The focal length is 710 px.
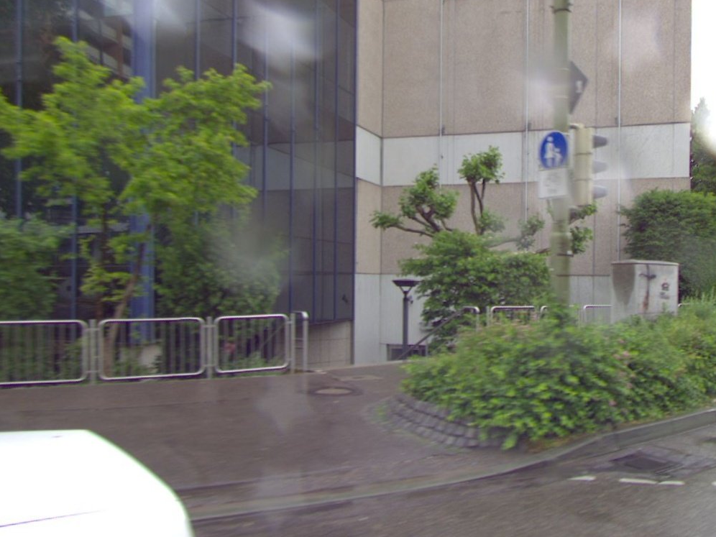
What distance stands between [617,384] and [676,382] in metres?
1.33

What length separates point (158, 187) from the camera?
9621mm

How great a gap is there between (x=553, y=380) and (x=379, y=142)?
19.4 meters

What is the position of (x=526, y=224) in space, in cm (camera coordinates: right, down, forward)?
(561, -140, 2321)

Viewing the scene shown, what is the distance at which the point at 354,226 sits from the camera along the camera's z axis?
76.5ft

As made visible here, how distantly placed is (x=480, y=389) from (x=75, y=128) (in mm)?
6522

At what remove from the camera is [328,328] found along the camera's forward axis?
22.7 m

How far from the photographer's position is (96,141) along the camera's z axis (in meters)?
9.99

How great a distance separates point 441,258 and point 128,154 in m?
6.46

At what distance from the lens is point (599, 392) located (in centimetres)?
673

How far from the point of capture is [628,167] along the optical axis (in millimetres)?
21974

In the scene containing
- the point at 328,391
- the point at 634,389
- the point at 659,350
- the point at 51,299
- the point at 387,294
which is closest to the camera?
the point at 634,389

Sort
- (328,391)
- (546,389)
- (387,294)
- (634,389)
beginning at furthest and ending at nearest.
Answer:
1. (387,294)
2. (328,391)
3. (634,389)
4. (546,389)

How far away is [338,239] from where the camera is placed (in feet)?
85.2

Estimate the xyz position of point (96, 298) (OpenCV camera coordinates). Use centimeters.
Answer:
(-410, 47, 1188)

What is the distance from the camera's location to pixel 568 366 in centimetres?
673

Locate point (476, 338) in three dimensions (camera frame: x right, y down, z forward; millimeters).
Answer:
(1325, 742, 7783)

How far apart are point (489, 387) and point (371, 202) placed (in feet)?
59.1

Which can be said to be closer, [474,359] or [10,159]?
[474,359]

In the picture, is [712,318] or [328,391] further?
[712,318]

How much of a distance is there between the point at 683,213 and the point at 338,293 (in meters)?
12.4

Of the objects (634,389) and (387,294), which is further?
(387,294)

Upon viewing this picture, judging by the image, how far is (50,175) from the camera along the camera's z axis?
31.3ft
